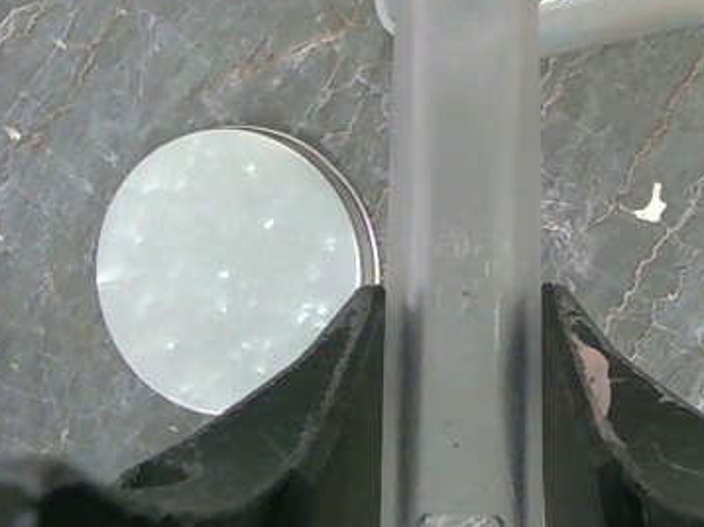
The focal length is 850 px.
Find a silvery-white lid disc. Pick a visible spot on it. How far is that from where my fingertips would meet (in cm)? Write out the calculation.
Where the fingertips would meet: pixel (464, 308), depth ≈ 14.9 cm
Silvery-white lid disc: pixel (219, 268), depth ≈ 24.2 cm
Ahead = object depth - fingertip depth = 24.2 - 14.9 = 9.3 cm
Right of the fingertips ≈ -7.1 cm
Down from the fingertips ≈ 0.0 cm
Total distance = √(ahead² + right² + down²) = √(9.3² + (-7.1)² + 0.0²) = 11.7 cm
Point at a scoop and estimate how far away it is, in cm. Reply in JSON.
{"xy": [465, 219], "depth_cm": 13.5}
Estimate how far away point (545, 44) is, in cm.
22.3
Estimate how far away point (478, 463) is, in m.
0.12
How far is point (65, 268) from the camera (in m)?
0.26
